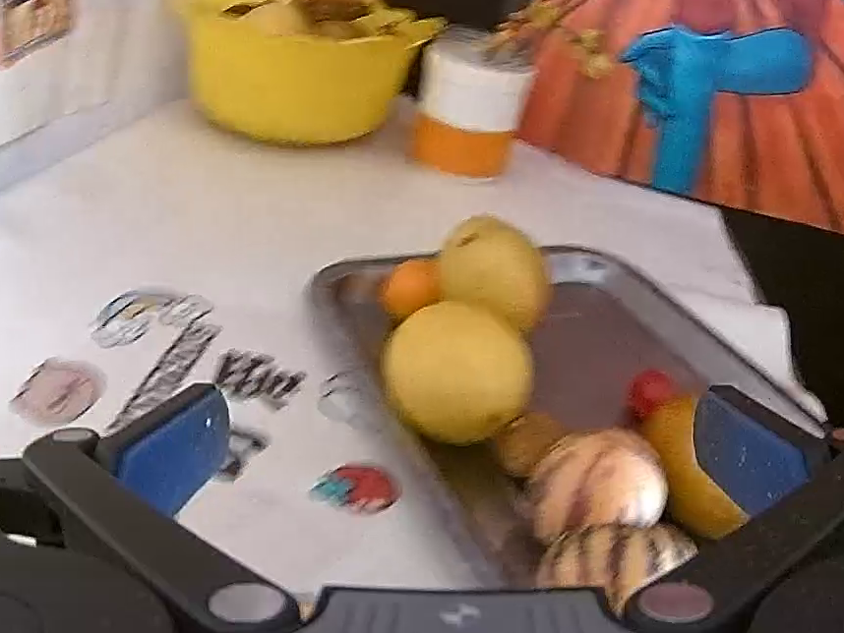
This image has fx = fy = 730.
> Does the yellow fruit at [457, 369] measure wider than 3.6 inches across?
No.
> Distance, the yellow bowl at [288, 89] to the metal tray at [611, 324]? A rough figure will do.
11 inches.
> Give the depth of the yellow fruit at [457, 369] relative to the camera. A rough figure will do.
11 inches.
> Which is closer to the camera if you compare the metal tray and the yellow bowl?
The metal tray.
